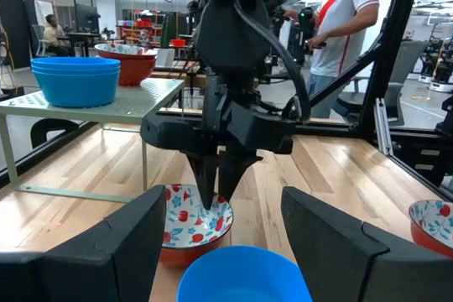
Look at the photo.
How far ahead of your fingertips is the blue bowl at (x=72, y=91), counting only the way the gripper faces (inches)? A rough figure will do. 11 inches
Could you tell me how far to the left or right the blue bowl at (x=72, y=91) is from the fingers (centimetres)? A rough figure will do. left 19 centimetres
